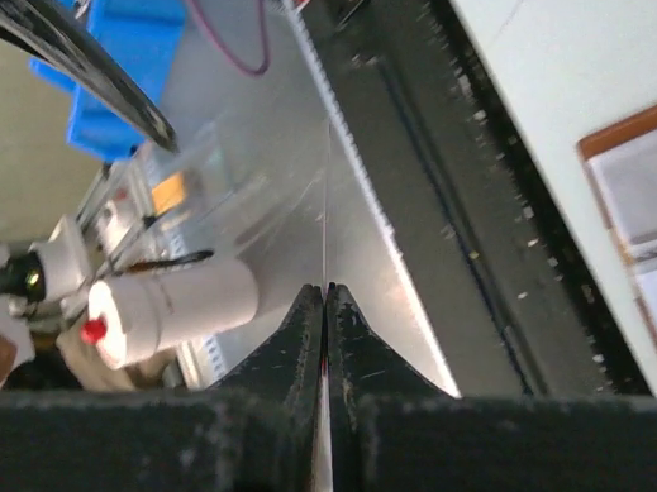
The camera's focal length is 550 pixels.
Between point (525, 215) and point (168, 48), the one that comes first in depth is point (525, 215).
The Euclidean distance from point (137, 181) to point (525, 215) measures 59.5 centimeters.
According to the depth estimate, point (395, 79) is 42.8 centimeters from the camera.
